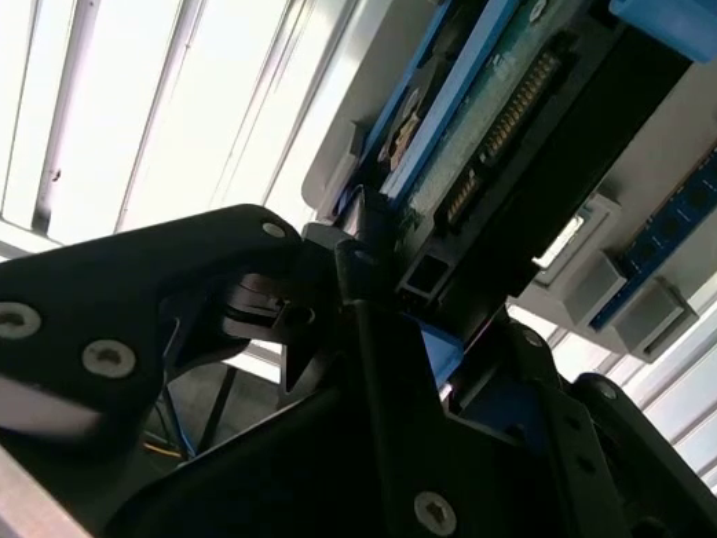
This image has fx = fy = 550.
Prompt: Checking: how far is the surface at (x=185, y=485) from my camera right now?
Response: Around 6.2 cm

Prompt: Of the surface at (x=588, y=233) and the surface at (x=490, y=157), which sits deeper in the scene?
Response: The surface at (x=588, y=233)

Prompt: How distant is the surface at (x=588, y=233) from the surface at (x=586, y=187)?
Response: Around 17.2 cm

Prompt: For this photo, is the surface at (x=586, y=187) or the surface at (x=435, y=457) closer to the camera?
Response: The surface at (x=435, y=457)

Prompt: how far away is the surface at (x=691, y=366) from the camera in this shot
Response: Around 31.7 cm

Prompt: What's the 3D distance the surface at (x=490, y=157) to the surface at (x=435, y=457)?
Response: Around 5.8 cm

